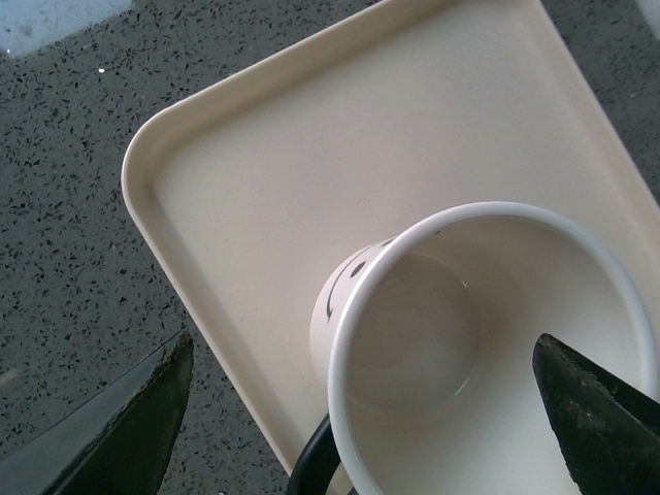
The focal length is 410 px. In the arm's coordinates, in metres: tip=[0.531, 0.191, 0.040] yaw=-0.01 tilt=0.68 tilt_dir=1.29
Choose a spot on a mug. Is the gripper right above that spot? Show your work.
Mug: pixel (429, 320)
Spot straight below the gripper: (356, 342)
Gap right in the image ≈ 0.062 m
Gap up in the image ≈ 0.002 m
Image right, in the arm's axes = (cos(yaw), sin(yaw)) = (cos(-0.01), sin(-0.01)) = (1.000, -0.010)
Image up, in the arm's axes = (-sin(yaw), cos(yaw)) = (0.010, 1.000)
Move = gap right × image right + gap up × image up = 0.062 × (1.000, -0.010) + 0.002 × (0.010, 1.000) = (0.062, 0.001) m
Target = tip + move = (0.531, 0.191) + (0.062, 0.001) = (0.593, 0.192) m
Distance to move = √(0.062² + 0.001²) = 0.062 m
Lined up (within 0.02 m)? 0.062 ≥ 0.02, so no
